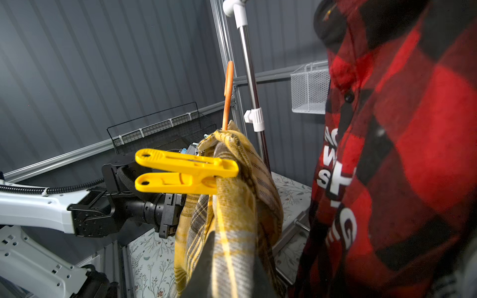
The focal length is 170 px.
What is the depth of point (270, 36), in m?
0.629
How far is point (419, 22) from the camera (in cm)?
9.8
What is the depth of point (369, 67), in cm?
14.4
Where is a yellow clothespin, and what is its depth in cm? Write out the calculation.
Pixel: (191, 179)
Endpoints: (185, 193), (187, 154)
Size in the image = √((187 − 185)² + (193 − 154)²) = 39 px
Physical size ≈ 1.9 cm
Depth = focal length × physical size ÷ size in the image = 170 × 1.9 ÷ 39 = 8.3 cm
